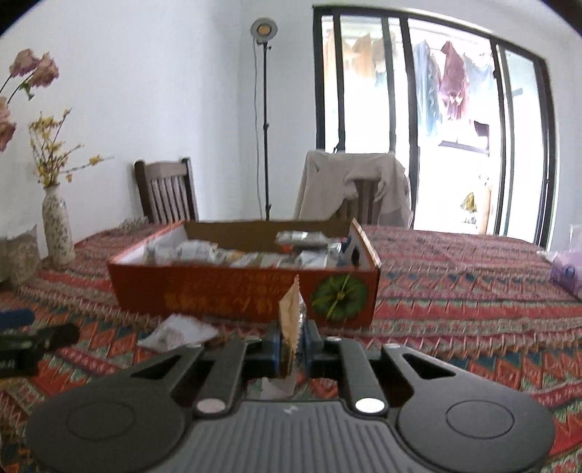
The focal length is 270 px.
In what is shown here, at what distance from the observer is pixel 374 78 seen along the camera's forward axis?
1.81m

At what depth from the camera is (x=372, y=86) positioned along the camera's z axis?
1.83 meters

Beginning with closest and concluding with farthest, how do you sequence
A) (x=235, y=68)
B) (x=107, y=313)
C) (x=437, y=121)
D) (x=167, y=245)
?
(x=107, y=313)
(x=167, y=245)
(x=235, y=68)
(x=437, y=121)

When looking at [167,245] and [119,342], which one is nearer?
[119,342]

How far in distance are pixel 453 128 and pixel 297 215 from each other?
3.06 metres

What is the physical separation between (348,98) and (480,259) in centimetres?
183.4

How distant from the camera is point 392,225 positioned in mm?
1165

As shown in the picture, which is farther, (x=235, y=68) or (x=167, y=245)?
(x=235, y=68)

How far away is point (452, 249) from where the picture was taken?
533mm

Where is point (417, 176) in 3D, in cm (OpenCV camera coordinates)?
(99.1, -68.0, 191.3)

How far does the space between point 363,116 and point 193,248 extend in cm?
202.4

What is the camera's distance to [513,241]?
1.971 feet

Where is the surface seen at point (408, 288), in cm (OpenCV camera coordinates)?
(16.8, 3.8, 36.5)

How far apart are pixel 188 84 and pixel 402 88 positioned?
159.6cm

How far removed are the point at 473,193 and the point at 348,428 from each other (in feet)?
13.70

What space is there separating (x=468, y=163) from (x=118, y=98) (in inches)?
156.23

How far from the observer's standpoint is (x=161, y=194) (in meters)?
1.00

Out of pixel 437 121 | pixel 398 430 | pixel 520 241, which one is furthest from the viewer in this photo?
pixel 437 121

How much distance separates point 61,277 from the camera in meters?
0.40

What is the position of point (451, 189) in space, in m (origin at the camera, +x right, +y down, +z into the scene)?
(2.186, -1.001, 3.155)

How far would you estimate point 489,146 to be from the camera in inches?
111.86

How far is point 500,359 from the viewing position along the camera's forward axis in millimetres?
202

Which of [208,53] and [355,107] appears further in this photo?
[355,107]
